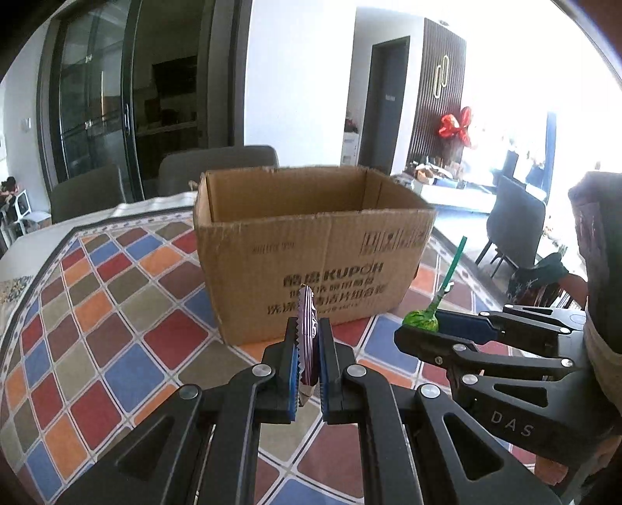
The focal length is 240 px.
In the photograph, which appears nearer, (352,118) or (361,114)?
(361,114)

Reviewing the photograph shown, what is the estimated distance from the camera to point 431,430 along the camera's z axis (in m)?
0.049

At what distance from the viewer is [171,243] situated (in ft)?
1.293

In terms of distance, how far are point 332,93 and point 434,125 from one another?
1622 millimetres

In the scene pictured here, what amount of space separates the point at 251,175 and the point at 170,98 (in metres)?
3.433

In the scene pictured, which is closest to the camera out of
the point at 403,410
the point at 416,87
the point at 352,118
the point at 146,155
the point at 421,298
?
the point at 403,410

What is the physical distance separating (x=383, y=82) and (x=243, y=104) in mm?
2688

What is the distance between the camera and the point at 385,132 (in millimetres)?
2833

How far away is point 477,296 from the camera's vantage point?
33.5 centimetres

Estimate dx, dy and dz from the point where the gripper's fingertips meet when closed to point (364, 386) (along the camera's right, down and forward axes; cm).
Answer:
(1.9, 0.6, -6.1)

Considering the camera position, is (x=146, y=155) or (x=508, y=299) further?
(x=146, y=155)

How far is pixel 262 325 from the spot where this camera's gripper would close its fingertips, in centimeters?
11.6

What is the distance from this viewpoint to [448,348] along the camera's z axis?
0.107m

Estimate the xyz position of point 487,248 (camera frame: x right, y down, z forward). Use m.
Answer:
(1.166, -0.105, 1.236)

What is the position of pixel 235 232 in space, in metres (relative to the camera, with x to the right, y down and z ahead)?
(-0.051, -0.022, 0.161)

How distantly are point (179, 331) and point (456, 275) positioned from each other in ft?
1.475

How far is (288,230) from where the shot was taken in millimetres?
174

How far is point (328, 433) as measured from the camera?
178 mm

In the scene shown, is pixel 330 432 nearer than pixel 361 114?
Yes

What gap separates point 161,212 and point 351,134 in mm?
3344

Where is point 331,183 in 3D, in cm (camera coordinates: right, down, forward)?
(3.1, -11.1, 31.4)

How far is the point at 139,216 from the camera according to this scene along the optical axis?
0.478m

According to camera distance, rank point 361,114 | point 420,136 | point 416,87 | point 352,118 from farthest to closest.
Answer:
1. point 352,118
2. point 361,114
3. point 420,136
4. point 416,87

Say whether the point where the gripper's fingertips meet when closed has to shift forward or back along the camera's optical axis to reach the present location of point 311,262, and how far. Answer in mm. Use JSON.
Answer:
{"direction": "forward", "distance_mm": 70}

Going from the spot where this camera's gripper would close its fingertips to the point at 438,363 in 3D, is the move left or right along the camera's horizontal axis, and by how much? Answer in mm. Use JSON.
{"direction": "right", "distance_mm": 71}

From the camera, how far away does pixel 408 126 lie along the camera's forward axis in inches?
82.98

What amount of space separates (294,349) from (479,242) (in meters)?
2.659
